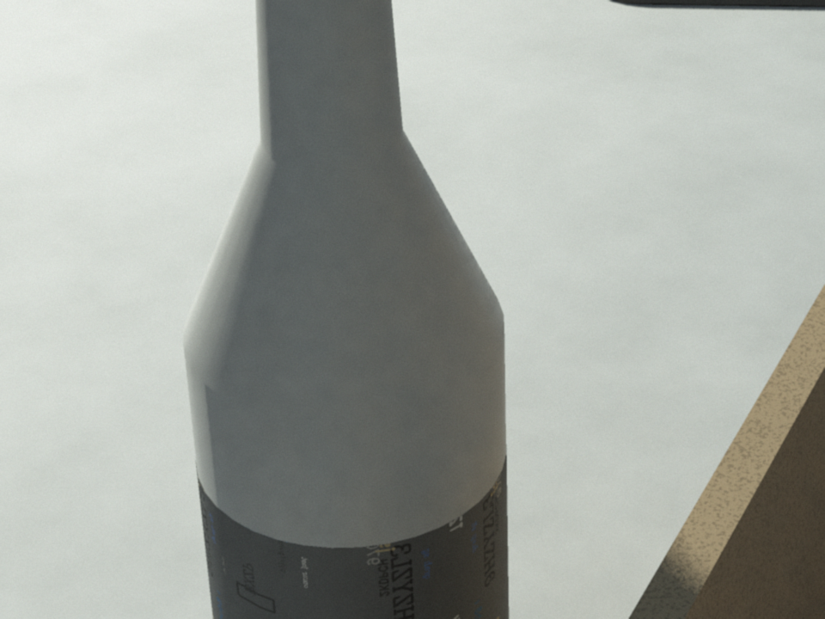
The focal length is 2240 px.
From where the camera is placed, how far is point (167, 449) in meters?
0.800

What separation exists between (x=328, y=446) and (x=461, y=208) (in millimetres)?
441

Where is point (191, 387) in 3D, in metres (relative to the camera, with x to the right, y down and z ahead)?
(-0.052, 0.018, 0.522)

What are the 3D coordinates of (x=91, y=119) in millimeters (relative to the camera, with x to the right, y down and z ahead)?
(-145, -85, 1009)

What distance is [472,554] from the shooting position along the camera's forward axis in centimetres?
53.4

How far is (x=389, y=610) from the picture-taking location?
0.528 metres

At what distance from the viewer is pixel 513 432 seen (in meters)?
0.801

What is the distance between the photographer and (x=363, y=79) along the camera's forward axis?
0.477 metres

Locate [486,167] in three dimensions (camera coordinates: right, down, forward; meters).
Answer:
(0.032, -0.061, 0.961)

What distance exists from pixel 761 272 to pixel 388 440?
41.1 cm

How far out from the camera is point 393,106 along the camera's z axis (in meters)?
0.488

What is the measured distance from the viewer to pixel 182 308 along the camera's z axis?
87.7 cm

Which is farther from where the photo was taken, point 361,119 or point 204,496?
point 204,496

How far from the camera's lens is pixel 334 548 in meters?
0.516

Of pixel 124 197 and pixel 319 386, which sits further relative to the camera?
pixel 124 197

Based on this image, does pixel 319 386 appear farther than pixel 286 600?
No

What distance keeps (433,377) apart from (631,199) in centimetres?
44.6

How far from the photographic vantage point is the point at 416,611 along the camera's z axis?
1.740 ft

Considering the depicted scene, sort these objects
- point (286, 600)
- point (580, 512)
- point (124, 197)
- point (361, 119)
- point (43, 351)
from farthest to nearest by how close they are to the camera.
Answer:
point (124, 197), point (43, 351), point (580, 512), point (286, 600), point (361, 119)

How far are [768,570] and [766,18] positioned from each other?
0.586 m

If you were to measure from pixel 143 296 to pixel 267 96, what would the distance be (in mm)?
410

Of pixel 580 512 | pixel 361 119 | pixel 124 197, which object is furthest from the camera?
pixel 124 197

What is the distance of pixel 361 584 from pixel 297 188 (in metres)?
0.097
